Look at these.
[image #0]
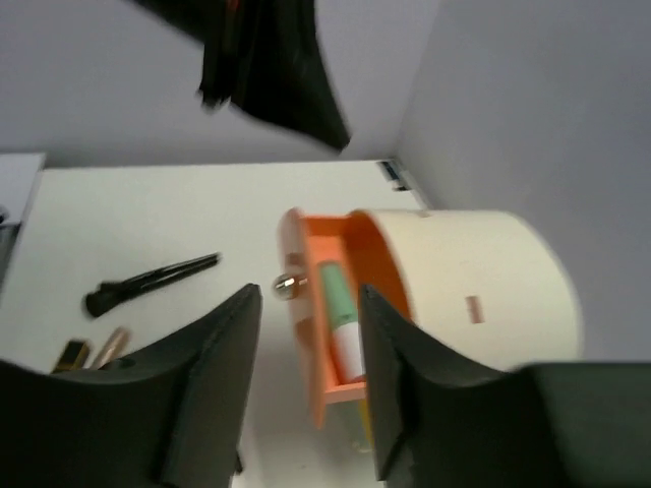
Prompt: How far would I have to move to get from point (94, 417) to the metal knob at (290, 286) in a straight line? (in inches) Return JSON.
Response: {"estimate_in": 11.4}

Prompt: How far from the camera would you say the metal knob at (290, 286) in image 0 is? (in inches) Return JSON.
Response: {"estimate_in": 13.4}

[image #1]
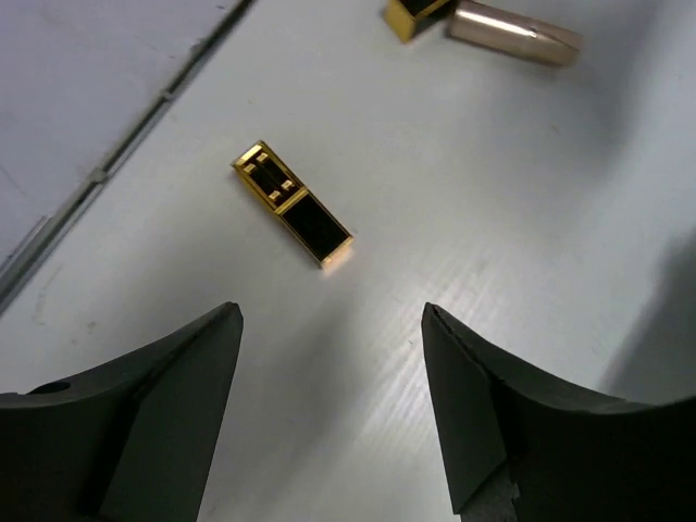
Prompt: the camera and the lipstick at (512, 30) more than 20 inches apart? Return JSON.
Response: {"estimate": false}

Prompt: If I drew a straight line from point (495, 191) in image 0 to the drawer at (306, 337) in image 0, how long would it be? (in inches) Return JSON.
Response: {"estimate_in": 19.1}

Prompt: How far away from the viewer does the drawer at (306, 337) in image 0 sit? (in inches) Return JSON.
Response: {"estimate_in": 12.3}

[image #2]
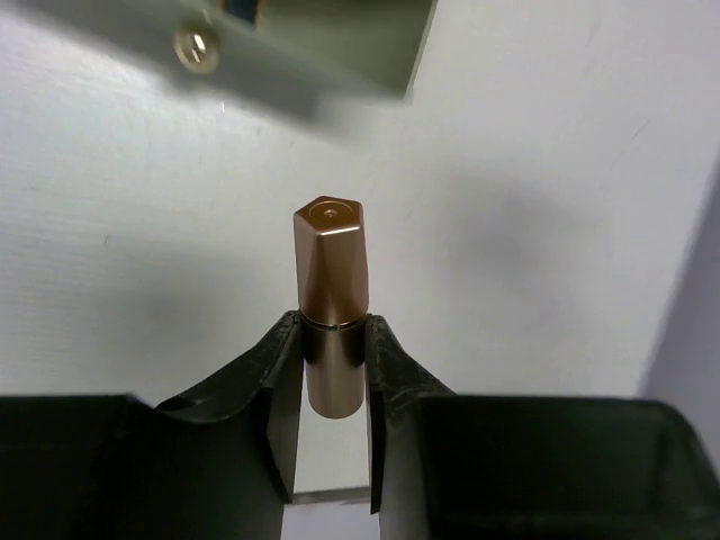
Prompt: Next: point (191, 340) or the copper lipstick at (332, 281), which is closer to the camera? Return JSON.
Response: {"estimate": "copper lipstick at (332, 281)"}

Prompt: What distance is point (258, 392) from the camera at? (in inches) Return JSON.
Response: {"estimate_in": 3.2}

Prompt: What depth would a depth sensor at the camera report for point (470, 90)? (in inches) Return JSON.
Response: {"estimate_in": 14.4}

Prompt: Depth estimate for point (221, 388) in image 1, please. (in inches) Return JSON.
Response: {"estimate_in": 5.0}

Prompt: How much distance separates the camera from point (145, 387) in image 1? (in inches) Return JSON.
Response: {"estimate_in": 3.2}

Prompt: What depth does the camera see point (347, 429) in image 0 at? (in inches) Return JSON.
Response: {"estimate_in": 18.7}

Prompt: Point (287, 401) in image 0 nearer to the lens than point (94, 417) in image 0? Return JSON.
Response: {"estimate": false}

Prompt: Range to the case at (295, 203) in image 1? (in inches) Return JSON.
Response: {"estimate_in": 9.1}

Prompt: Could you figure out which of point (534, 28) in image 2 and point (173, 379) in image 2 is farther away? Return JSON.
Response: {"estimate": "point (534, 28) in image 2"}

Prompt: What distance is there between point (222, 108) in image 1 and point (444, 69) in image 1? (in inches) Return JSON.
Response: {"estimate_in": 5.6}

